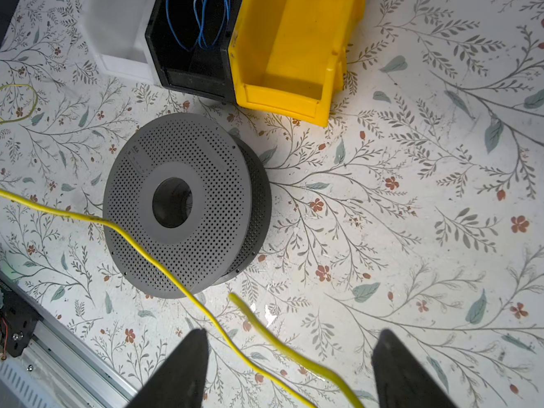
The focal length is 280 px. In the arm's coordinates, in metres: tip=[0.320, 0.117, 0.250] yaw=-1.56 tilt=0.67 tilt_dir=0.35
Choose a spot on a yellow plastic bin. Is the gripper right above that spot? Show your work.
Yellow plastic bin: pixel (304, 0)
Going straight down, the gripper lands at: (342, 266)
Offset right in the picture ≈ -0.037 m
Offset up in the picture ≈ 0.324 m
Picture right, in the arm's axes = (cos(yaw), sin(yaw)) = (cos(-1.56), sin(-1.56)) = (0.011, -1.000)
Picture up, in the arm's axes = (-sin(yaw), cos(yaw)) = (1.000, 0.011)
Move = offset right × picture right + offset up × picture up = -0.037 × (0.011, -1.000) + 0.324 × (1.000, 0.011) = (0.324, 0.041) m
New position = tip + move = (0.320, 0.117) + (0.324, 0.041) = (0.644, 0.158) m
Length of the move = √(0.324² + 0.041²) = 0.327 m
Lined up (within 0.02 m)? 0.327 ≥ 0.02, so no
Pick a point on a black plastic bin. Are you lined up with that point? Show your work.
Black plastic bin: pixel (205, 77)
Going straight down, the gripper lands at: (342, 266)
Offset right in the picture ≈ -0.160 m
Offset up in the picture ≈ 0.220 m
Picture right, in the arm's axes = (cos(yaw), sin(yaw)) = (cos(-1.56), sin(-1.56)) = (0.011, -1.000)
Picture up, in the arm's axes = (-sin(yaw), cos(yaw)) = (1.000, 0.011)
Move = offset right × picture right + offset up × picture up = -0.160 × (0.011, -1.000) + 0.220 × (1.000, 0.011) = (0.218, 0.162) m
New position = tip + move = (0.320, 0.117) + (0.218, 0.162) = (0.538, 0.279) m
Length of the move = √(0.218² + 0.162²) = 0.272 m
Lined up (within 0.02 m)? 0.272 ≥ 0.02, so no
